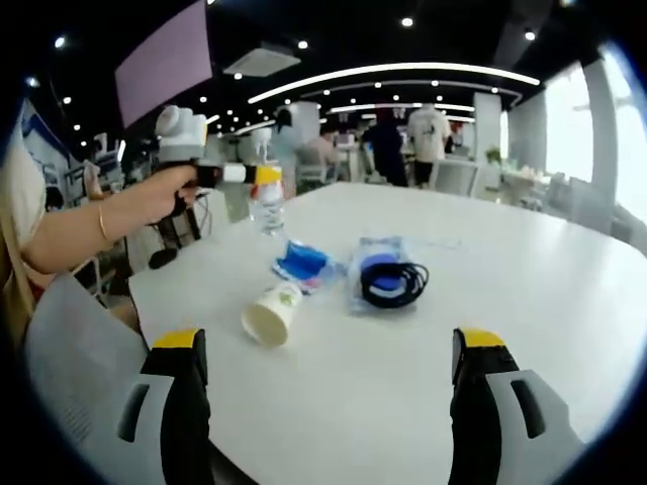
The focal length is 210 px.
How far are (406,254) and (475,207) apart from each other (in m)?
0.57

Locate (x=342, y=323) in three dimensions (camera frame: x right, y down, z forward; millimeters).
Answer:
(21, 124, 292)

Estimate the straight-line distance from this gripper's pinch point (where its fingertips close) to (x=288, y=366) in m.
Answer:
0.16

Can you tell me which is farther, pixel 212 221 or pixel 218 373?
pixel 212 221

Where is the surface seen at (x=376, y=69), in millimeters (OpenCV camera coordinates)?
(951, -3294, 3138)

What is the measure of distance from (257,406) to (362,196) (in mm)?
871

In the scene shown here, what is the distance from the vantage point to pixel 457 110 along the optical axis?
414.7cm

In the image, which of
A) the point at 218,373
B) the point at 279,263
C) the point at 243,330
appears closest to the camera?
the point at 218,373

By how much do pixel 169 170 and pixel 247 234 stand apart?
0.42 m

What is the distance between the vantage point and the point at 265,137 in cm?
29.4

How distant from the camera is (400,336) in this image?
0.843 ft

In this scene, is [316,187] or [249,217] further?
[316,187]

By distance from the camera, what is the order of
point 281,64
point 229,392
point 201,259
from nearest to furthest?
point 229,392 → point 201,259 → point 281,64

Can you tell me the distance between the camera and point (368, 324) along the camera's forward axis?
28.5 centimetres

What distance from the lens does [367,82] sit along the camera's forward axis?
4218mm

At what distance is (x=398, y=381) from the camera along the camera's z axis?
0.20 meters

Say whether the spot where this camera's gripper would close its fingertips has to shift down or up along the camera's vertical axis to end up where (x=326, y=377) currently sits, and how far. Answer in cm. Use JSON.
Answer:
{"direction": "down", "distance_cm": 10.7}

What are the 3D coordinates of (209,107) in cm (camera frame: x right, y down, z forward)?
(-300.0, -332.5, 409.9)

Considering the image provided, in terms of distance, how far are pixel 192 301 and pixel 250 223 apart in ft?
1.32

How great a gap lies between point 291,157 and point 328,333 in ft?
9.63

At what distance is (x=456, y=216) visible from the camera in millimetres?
651

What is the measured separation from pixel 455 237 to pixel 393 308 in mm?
332

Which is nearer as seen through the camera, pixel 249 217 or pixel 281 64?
pixel 249 217

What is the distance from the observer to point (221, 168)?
23.4cm

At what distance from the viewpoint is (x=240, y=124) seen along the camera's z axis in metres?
4.69

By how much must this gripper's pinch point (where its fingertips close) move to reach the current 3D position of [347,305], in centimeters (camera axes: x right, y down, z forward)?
(2.0, 5.2, 19.9)

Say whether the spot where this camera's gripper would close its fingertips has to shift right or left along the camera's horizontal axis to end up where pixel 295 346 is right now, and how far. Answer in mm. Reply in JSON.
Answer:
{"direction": "left", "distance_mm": 54}
